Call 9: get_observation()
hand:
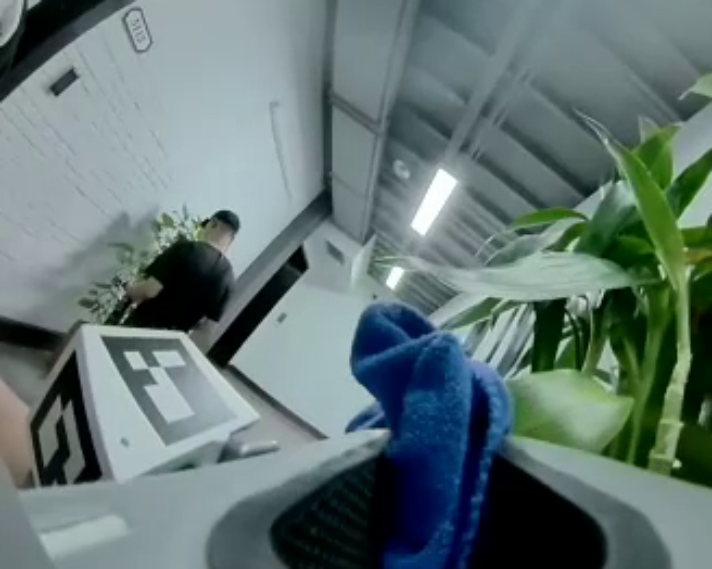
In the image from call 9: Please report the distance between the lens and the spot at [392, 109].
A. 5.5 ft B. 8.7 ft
B
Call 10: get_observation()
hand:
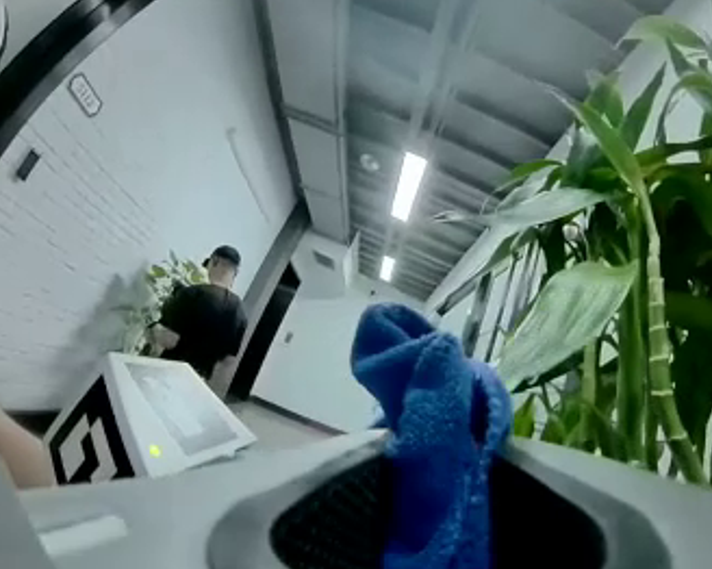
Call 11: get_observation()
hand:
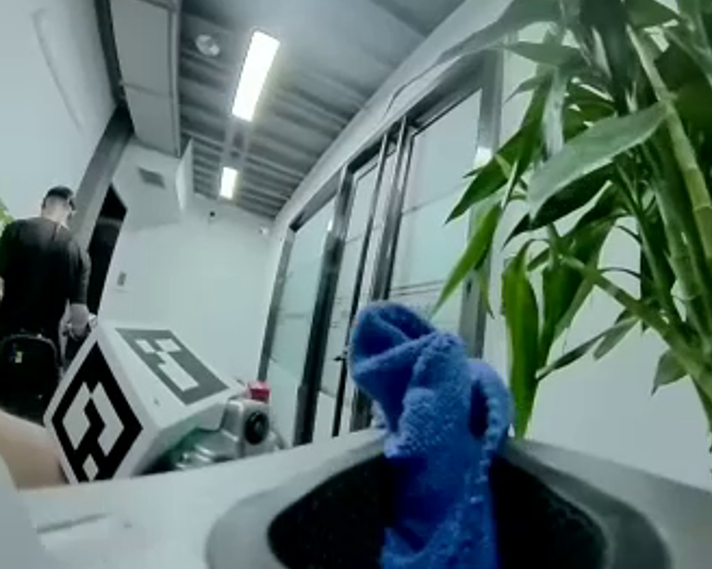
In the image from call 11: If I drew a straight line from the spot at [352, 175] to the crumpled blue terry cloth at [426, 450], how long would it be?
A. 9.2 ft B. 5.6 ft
A
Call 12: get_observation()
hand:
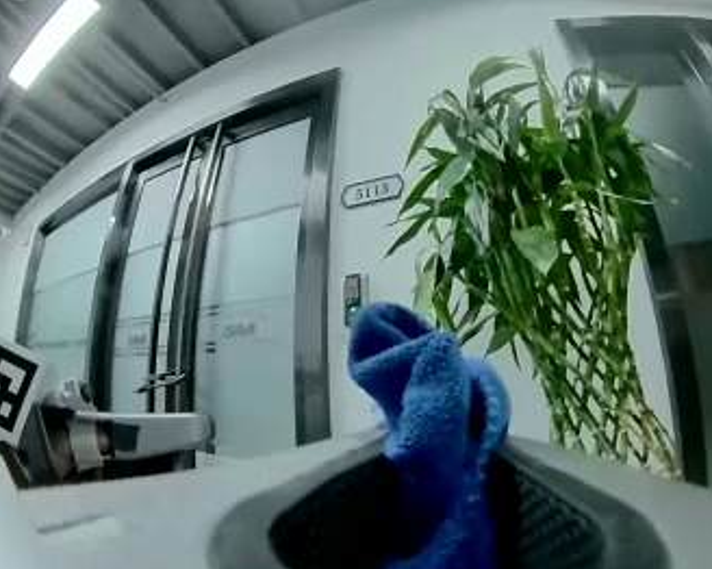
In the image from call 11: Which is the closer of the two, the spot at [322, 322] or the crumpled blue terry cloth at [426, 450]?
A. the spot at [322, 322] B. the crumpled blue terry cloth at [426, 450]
B
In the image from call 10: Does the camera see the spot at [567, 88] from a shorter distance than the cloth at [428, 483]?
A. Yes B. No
B
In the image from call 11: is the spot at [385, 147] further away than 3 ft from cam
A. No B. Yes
B
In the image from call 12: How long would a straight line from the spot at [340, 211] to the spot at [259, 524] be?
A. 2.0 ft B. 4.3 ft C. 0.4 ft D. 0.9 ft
B
